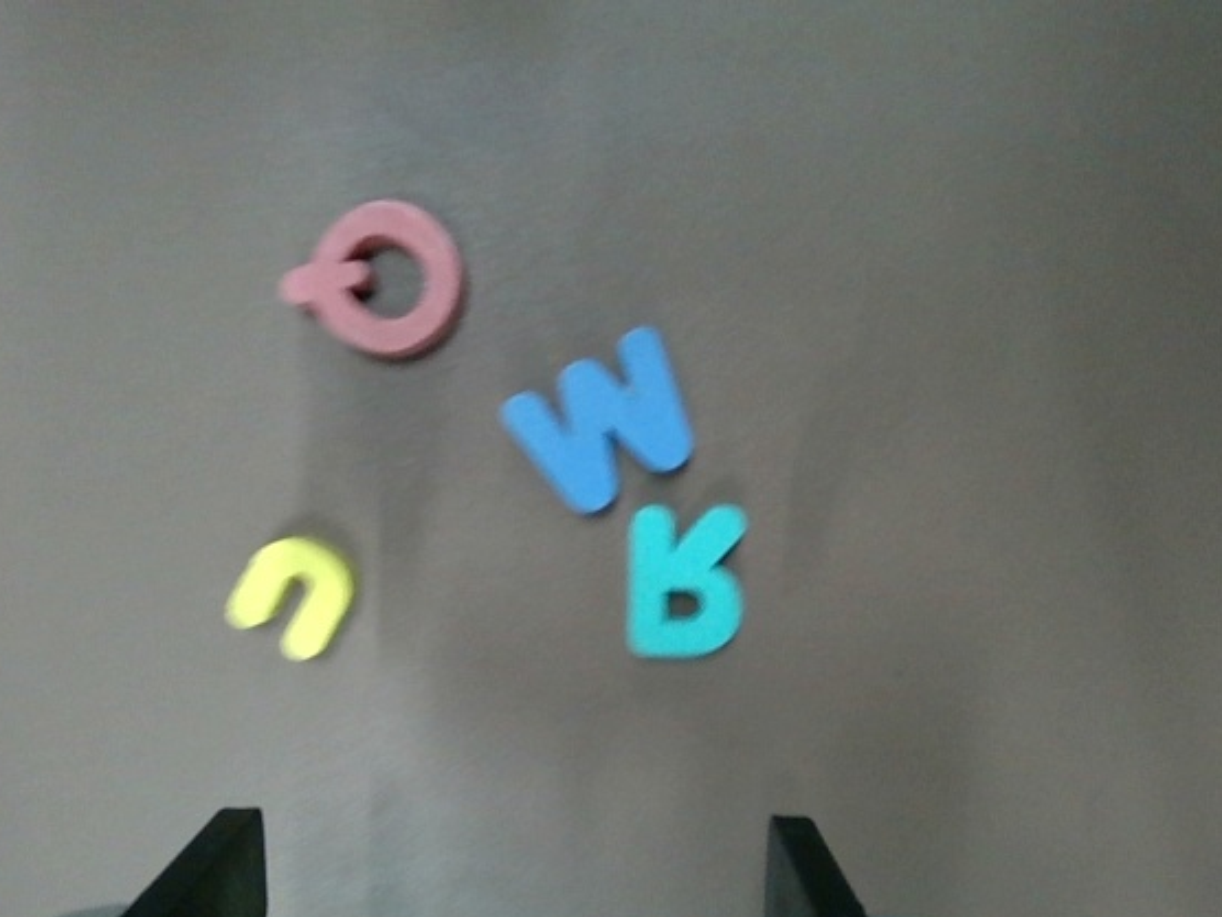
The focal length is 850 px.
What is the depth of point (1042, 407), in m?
0.195
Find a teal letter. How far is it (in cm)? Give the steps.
Location: (669, 566)
Endpoints: (684, 655), (688, 530)
Size in pixels = √((688 - 684)² + (655 - 530)²) = 125 px
Real size ≈ 2.9 cm
Distance from the camera = focal length · real size / size in pixels = 850 · 2.9 / 125 = 19.7 cm
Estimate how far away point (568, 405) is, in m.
0.189
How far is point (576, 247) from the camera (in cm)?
19.1
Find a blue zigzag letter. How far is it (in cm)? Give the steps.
Location: (640, 412)
Endpoints: (536, 465), (676, 387)
Size in pixels = √((676 - 536)² + (465 - 387)²) = 160 px
Real size ≈ 3.5 cm
Distance from the camera = focal length · real size / size in pixels = 850 · 3.5 / 160 = 18.6 cm
